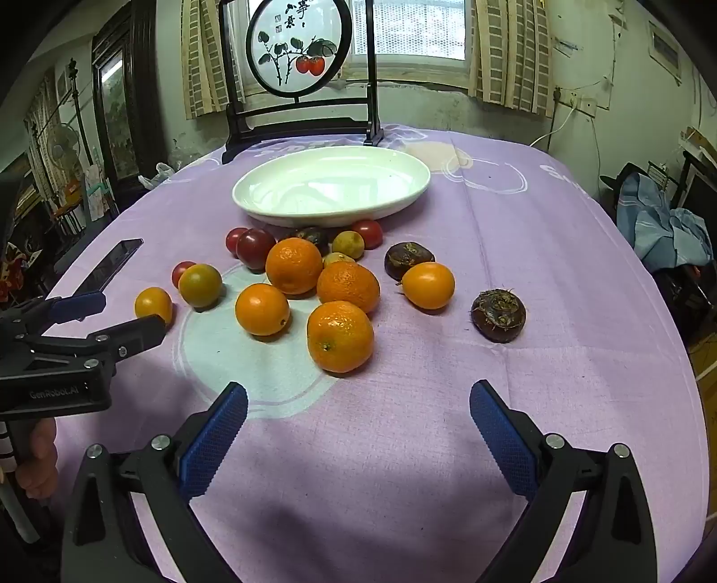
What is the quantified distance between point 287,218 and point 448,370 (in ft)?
0.63

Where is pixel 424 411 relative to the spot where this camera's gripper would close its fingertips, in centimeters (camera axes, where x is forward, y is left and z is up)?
(2.2, -3.6, -2.5)

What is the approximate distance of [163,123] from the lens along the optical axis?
1.07 meters

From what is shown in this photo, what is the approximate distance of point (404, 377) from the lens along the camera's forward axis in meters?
0.17

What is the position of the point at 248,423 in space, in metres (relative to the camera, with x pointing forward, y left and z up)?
(0.148, 0.068, -0.071)

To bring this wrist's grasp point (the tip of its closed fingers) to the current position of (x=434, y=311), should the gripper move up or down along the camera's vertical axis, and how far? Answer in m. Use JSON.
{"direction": "up", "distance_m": 0.032}

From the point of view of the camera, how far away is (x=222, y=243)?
284mm

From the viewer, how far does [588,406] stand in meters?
0.13

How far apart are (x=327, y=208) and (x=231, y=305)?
0.16 m

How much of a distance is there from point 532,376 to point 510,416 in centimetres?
10.6

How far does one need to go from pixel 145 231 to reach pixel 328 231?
12.64 inches

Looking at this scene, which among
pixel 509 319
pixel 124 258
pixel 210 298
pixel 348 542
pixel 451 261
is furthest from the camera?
pixel 124 258

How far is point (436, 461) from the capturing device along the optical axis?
129 millimetres

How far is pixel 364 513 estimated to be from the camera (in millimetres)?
113

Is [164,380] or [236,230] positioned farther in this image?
[236,230]

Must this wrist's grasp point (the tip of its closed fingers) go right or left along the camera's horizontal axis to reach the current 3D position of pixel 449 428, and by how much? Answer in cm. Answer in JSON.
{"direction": "right", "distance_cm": 5.0}

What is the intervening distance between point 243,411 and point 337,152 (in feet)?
1.40

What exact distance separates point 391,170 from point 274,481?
400 mm

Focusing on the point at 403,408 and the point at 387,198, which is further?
the point at 387,198

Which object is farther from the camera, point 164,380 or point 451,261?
point 451,261

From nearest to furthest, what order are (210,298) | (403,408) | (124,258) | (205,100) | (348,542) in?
(348,542) → (403,408) → (210,298) → (124,258) → (205,100)

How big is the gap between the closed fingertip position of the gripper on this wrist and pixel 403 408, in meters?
0.04

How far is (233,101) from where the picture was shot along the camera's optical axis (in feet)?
1.56

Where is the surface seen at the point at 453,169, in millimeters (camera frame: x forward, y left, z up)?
(388, -149, 219)

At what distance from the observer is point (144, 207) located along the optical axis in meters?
0.39

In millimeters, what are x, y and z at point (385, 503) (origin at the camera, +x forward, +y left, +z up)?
(116, -13, -102)

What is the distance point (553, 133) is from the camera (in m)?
0.78
